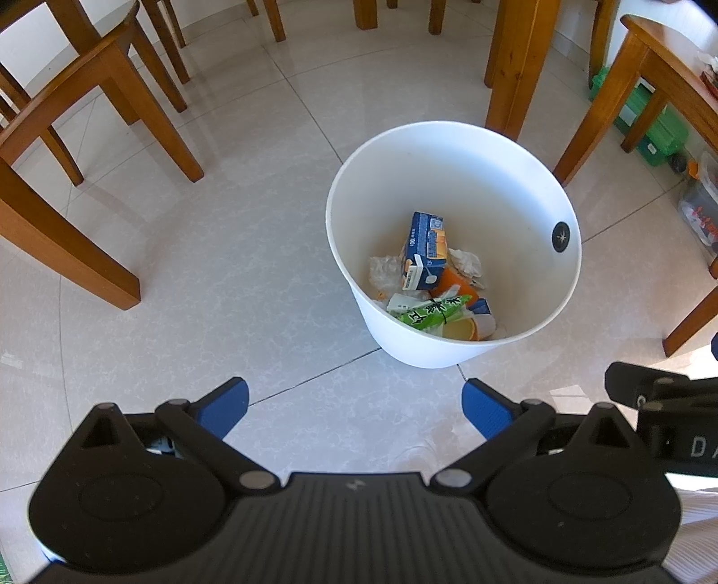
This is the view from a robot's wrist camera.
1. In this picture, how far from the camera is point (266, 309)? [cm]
Close to 53 cm.
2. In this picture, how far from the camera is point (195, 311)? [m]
Around 0.54 m.
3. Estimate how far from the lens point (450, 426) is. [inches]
18 in from the camera.
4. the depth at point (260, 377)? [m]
It's roughly 0.49 m from the lens.
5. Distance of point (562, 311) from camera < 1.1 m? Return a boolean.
true
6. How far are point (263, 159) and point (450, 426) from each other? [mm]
Around 614 mm, point to point.
